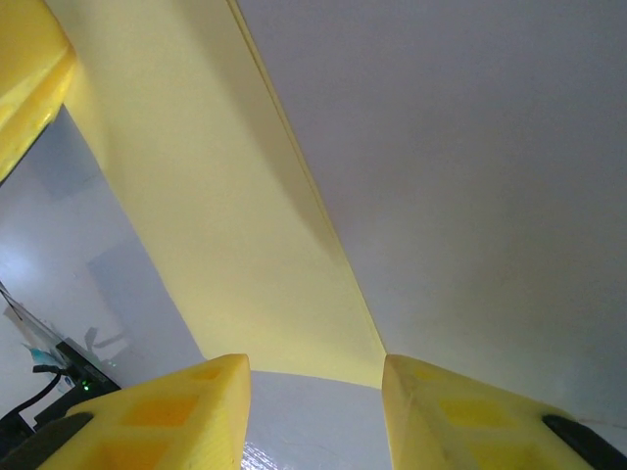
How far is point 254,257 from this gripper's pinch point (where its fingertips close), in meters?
0.04

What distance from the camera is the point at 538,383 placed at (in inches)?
3.07

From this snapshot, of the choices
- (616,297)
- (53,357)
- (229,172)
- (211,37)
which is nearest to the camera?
(616,297)

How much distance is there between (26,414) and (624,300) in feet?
1.69

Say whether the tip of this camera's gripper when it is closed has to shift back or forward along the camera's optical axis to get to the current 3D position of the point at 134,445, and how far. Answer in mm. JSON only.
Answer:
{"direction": "back", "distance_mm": 35}

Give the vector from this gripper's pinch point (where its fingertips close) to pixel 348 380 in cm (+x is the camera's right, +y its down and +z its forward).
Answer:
(1.0, 1.2, 2.7)

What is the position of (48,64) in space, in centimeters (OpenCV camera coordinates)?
(-7.8, -5.1, 11.3)

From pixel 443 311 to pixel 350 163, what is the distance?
0.04 meters

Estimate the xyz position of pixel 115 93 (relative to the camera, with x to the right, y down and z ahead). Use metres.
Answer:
(-0.060, -0.043, 0.117)

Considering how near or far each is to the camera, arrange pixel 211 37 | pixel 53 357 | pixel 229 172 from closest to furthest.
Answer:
pixel 211 37 < pixel 229 172 < pixel 53 357

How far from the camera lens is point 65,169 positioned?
17.4cm

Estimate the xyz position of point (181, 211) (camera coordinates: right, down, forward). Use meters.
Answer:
(-0.044, -0.008, 0.129)

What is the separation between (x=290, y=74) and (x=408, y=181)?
0.102 ft

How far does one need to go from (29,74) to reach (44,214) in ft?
0.51

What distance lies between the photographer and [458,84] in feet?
0.19

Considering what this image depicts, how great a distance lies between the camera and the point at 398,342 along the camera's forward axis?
0.10m

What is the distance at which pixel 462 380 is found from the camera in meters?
0.08

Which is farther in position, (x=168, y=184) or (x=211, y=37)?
(x=168, y=184)

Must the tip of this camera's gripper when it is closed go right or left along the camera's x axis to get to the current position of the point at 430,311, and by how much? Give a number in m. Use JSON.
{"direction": "right", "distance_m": 0.025}

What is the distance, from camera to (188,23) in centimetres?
8.5

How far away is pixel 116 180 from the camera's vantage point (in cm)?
14.8

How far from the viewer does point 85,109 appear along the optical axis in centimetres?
13.3

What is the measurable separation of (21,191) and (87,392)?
0.27 meters

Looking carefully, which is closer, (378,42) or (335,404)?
(378,42)

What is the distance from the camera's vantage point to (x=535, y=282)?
67 mm

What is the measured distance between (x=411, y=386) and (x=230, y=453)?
0.128ft

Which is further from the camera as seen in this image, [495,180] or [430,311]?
[430,311]
